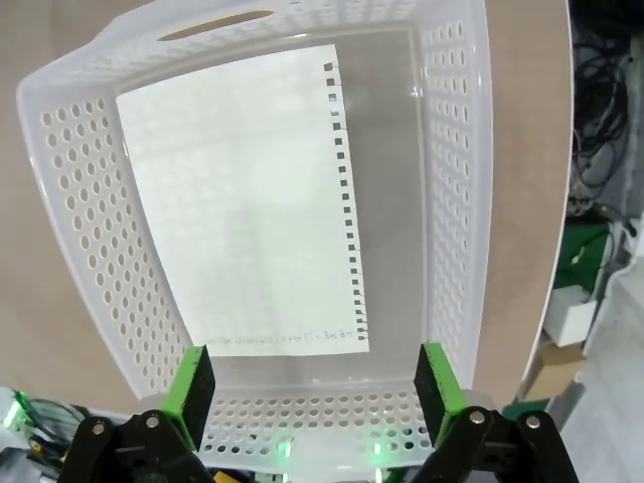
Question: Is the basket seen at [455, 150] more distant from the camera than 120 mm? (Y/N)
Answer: Y

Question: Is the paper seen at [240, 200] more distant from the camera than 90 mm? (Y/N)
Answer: Y

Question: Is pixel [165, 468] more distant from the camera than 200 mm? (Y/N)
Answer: N

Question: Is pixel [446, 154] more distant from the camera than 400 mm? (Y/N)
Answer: N

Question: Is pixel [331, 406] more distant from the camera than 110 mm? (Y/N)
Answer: Y

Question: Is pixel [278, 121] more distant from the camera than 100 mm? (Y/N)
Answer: Y

